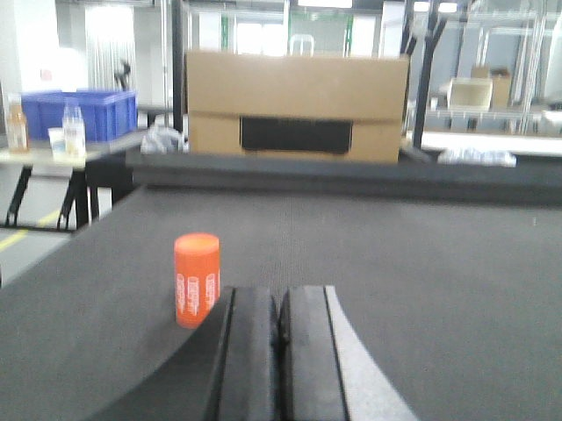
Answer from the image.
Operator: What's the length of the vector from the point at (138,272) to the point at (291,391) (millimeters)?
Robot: It's about 514 millimeters.
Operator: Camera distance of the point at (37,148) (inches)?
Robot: 59.5 inches.
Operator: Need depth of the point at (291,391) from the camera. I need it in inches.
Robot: Depth: 2.9 inches.
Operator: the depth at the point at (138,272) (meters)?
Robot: Around 0.553 meters.
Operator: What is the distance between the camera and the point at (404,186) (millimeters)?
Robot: Maybe 927 millimeters.
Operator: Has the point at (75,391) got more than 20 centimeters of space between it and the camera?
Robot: yep
